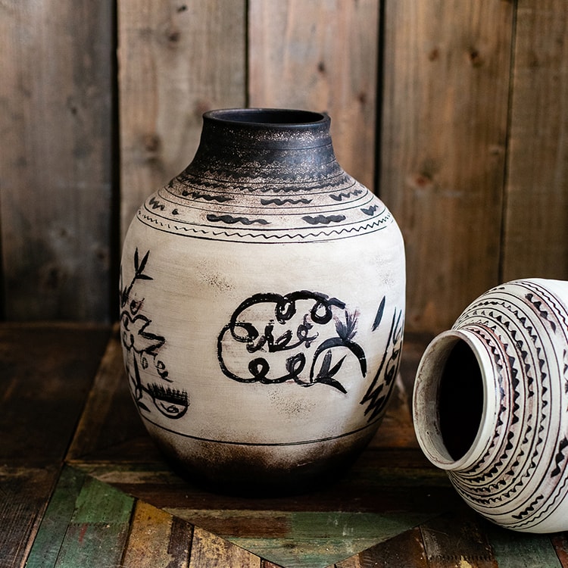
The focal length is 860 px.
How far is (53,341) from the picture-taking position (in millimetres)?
1722

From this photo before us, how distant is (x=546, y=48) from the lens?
1.60 meters

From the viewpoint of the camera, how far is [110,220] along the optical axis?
175 centimetres

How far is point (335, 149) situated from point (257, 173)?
0.58 metres

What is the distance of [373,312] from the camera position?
3.67 feet

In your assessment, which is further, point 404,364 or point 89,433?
point 404,364

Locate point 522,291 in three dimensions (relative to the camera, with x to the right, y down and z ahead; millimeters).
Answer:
(302, 9, 1092)

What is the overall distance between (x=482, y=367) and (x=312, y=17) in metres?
0.84

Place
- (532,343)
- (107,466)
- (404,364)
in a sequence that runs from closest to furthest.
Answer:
(532,343) → (107,466) → (404,364)

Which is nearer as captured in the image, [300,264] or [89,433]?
[300,264]

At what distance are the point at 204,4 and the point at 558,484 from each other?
3.47 ft

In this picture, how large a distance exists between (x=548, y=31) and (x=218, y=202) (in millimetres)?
840

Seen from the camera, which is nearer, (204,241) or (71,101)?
(204,241)

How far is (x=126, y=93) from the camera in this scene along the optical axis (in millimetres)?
1644

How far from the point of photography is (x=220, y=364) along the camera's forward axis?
108cm

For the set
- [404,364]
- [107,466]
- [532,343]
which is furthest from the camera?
[404,364]

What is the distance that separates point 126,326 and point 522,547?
23.4 inches

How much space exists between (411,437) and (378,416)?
0.20 meters

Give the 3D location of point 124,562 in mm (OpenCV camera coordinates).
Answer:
(-196, 342, 1059)

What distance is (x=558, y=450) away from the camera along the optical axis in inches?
39.6

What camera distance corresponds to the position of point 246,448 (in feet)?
3.72

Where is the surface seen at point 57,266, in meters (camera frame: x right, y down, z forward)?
(-0.47, -0.04, 1.77)

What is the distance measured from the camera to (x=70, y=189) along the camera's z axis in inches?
67.8
